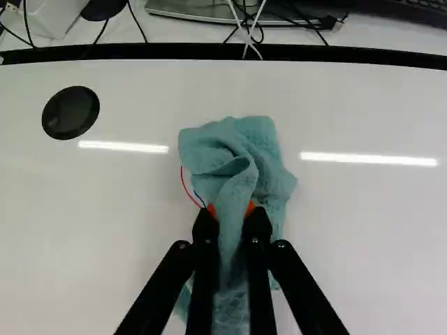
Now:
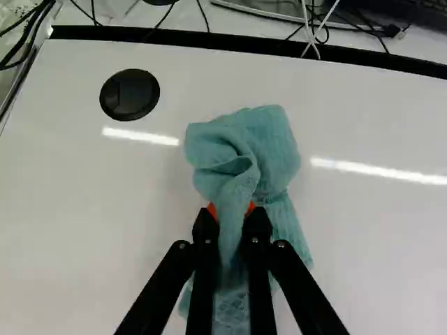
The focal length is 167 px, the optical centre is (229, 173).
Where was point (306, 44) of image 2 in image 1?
[244, 45]
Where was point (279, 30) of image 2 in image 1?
[216, 33]
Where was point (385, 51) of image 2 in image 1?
[324, 44]
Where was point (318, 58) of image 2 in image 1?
[260, 58]
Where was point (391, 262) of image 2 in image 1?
[338, 254]
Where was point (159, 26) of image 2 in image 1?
[97, 42]
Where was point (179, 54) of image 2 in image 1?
[118, 67]
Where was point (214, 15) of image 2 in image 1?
[149, 25]
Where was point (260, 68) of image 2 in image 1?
[199, 73]
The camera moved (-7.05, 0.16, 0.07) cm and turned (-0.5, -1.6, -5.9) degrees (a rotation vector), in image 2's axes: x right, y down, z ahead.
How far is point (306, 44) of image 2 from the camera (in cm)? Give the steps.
In image 1: (244, 45)
Lens distortion: small
Without the rotation = (244, 45) rotated by (0.5, 1.6, 5.9) degrees = (262, 45)
Disparity in x = 262 - 306 = -44 px
Pixels from centre = 262 - 229 = 33 px
Depth = (focal length × move right - pixels from centre × move ahead) / disparity = (167 × (-7.05) - 33 × 0.07) / (-44) = (-1177.35 - 2.31) / (-44) = -1179.66 / (-44) = 26.8 cm
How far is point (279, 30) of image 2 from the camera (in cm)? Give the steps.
In image 1: (216, 33)
Lens distortion: small
Without the rotation = (216, 33) rotated by (0.5, 1.6, 5.9) degrees = (235, 30)
Disparity in x = 235 - 279 = -44 px
Pixels from centre = 235 - 229 = 6 px
Depth = (focal length × move right - pixels from centre × move ahead) / disparity = (167 × (-7.05) - 6 × 0.07) / (-44) = (-1177.35 - 0.42) / (-44) = -1177.77 / (-44) = 26.8 cm
